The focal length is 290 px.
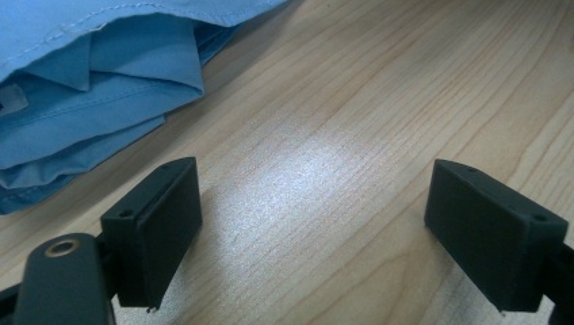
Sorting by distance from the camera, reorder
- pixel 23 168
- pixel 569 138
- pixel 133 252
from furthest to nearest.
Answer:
1. pixel 569 138
2. pixel 23 168
3. pixel 133 252

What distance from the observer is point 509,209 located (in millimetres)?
63

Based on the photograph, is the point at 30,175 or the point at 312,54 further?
the point at 312,54

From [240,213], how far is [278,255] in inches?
0.79

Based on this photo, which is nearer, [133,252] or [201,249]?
[133,252]

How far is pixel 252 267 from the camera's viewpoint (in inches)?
3.79

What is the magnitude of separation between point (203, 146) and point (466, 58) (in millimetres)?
128

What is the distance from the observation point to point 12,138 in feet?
0.29

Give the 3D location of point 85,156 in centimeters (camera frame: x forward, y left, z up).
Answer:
(10.9, 7.5, 0.2)

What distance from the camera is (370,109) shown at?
0.412ft

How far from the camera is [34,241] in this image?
100 mm

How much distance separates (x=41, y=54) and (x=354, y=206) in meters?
0.10

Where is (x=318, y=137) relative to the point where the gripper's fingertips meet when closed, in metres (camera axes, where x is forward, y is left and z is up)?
(0.006, -0.003, 0.018)

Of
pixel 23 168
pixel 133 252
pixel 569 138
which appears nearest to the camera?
pixel 133 252

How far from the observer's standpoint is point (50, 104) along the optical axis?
0.315 feet

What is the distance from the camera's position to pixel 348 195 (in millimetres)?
108

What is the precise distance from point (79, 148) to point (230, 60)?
0.240ft

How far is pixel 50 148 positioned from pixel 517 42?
0.20 meters

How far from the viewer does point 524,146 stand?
0.382ft

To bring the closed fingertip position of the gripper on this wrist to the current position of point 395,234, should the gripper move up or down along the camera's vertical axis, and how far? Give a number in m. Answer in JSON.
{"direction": "down", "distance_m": 0.017}

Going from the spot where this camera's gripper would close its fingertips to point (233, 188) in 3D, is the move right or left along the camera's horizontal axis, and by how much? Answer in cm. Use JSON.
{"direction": "left", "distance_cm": 2.9}

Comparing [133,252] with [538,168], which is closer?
[133,252]

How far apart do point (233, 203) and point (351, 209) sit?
0.139 feet

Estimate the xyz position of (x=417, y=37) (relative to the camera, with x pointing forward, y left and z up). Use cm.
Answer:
(14.6, -6.5, 6.3)

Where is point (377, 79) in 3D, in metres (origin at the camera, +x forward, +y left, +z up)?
(0.133, -0.041, 0.038)

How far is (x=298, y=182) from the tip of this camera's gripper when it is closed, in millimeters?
6

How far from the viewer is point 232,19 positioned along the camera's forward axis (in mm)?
121
